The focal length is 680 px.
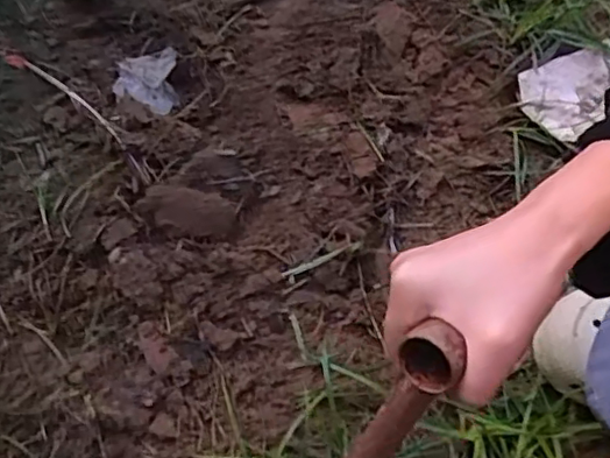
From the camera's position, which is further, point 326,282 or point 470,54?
point 470,54

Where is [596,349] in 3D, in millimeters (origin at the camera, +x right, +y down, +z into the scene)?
(203, 83, 477)

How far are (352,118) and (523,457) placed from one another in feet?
1.105

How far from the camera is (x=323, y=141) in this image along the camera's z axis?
2.111 ft

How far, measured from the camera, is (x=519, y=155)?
639mm

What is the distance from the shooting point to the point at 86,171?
583 mm

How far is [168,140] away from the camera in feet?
1.920

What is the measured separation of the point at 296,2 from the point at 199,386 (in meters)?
0.440

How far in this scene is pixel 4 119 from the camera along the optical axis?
634mm

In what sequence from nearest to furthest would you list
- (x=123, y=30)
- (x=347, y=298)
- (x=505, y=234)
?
(x=505, y=234)
(x=347, y=298)
(x=123, y=30)

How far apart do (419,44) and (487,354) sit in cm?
47.1

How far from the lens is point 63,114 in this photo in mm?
633

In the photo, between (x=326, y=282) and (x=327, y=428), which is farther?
(x=326, y=282)

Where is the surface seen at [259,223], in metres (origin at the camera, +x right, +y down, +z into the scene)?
(-0.040, -0.005, 0.592)

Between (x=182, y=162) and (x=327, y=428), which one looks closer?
(x=327, y=428)

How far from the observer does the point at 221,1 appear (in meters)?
0.734

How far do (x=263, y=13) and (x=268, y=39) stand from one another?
0.035 meters

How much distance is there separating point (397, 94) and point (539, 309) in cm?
38.5

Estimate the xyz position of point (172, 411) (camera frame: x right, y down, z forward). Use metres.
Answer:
(-0.097, 0.134, 0.501)

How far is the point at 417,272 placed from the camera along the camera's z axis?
33.5 centimetres

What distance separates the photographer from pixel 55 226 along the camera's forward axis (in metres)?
0.557

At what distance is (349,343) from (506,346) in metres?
0.246

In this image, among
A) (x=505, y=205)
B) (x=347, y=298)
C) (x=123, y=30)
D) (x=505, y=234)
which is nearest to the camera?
(x=505, y=234)
